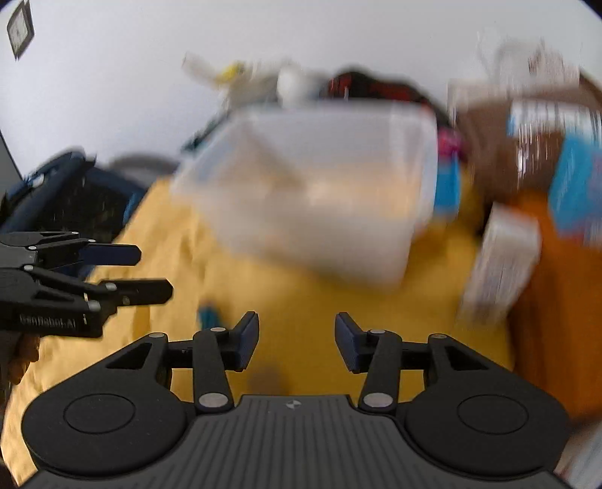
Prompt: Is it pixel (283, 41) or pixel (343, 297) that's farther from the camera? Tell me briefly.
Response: My answer is pixel (283, 41).

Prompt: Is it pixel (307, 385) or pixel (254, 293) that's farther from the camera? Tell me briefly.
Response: My answer is pixel (254, 293).

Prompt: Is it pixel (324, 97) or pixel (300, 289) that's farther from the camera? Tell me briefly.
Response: My answer is pixel (324, 97).

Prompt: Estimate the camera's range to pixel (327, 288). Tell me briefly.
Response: Looks like 31.7 centimeters.

